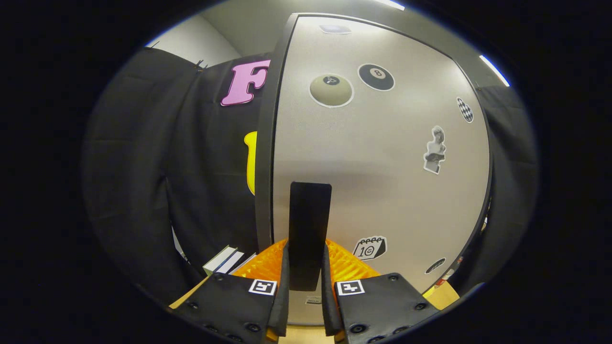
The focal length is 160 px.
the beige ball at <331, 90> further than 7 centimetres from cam yes
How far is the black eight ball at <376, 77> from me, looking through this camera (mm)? 132 millimetres
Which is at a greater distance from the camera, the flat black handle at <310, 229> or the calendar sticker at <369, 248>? the calendar sticker
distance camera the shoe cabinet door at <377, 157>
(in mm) 142 millimetres
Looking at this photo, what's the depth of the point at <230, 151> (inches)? 23 inches
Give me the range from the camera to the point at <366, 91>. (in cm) 14 centimetres
